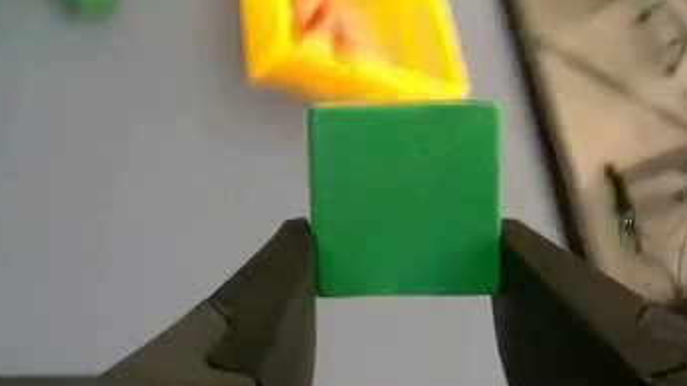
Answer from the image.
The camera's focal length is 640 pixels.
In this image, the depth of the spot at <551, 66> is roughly 277 cm.
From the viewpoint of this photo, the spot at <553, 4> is 305 cm away.
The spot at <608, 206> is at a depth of 265 cm.
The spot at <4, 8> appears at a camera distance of 28 cm.
